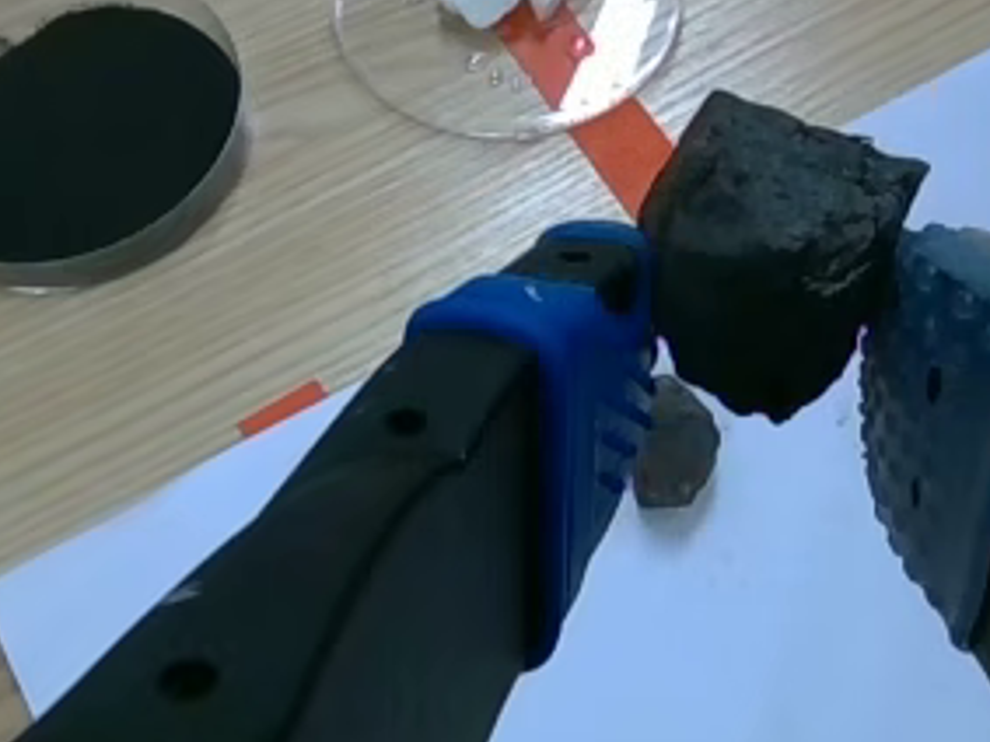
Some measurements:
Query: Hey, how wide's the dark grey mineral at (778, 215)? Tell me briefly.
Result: I'd estimate 2.6 cm.
